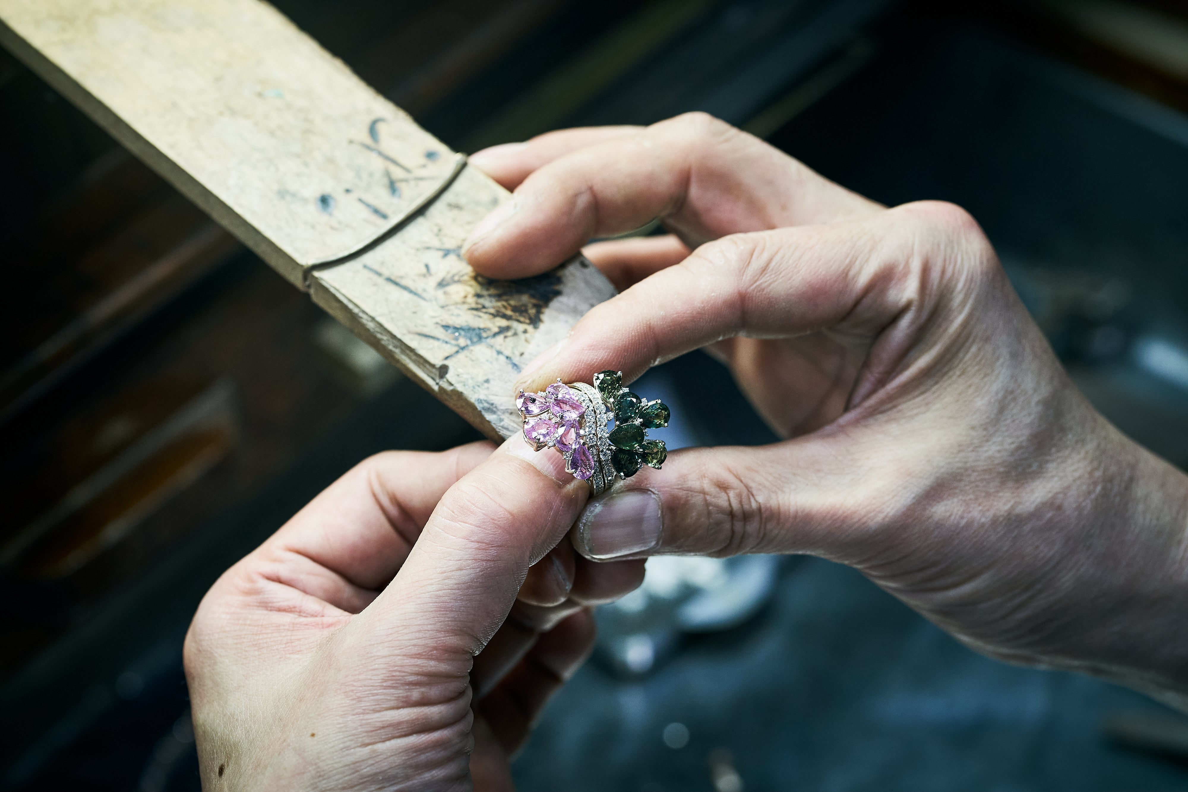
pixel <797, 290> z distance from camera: 281 millimeters.
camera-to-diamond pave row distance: 252 millimeters.
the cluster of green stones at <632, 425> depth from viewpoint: 252 millimeters.
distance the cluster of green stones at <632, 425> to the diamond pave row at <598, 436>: 7 millimeters.
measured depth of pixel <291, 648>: 269 millimeters.
